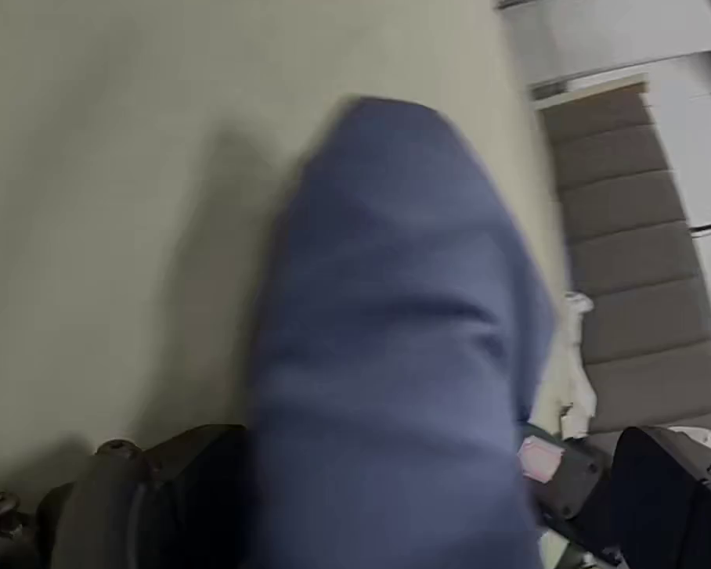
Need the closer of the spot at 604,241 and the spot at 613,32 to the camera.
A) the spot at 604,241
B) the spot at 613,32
A) the spot at 604,241

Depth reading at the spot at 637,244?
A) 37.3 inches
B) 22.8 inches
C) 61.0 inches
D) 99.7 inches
A) 37.3 inches

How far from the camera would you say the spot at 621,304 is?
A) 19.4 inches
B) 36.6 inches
B) 36.6 inches

